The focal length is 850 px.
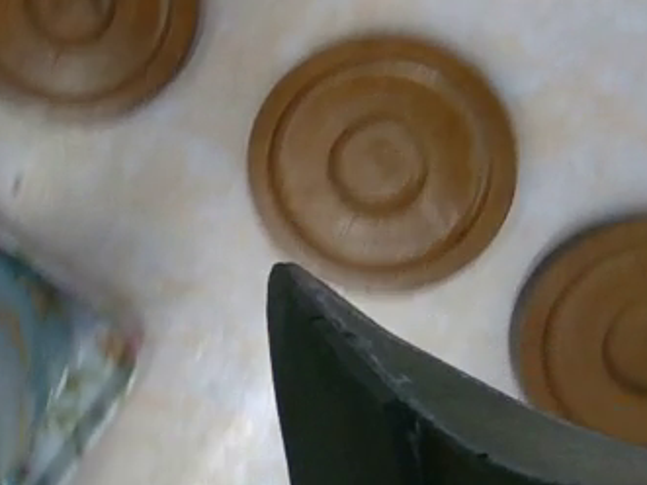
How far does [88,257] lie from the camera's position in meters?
0.370

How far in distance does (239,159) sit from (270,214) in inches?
1.08

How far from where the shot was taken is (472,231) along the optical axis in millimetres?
372

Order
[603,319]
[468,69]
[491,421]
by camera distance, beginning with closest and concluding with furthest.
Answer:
[491,421] → [468,69] → [603,319]

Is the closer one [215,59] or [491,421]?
[491,421]

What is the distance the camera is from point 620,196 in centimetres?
38.4

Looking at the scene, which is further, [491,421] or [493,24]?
[493,24]

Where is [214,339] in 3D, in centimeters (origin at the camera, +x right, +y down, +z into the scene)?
(-5.0, 4.3, 38.1)

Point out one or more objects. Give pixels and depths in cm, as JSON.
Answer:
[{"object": "floral tray", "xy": [73, 347], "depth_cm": 37.2}]

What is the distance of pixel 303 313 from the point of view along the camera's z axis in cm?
12.4

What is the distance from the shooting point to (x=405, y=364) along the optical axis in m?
0.106

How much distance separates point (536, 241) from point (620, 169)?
0.044 m

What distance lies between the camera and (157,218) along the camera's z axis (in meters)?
0.370

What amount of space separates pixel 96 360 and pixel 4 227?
0.073 meters

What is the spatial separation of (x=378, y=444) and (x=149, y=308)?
0.969 feet

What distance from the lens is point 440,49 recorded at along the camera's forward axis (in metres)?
0.357

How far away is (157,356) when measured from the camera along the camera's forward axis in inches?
14.98

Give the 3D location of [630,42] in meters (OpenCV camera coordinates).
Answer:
(0.122, -0.083, 0.374)
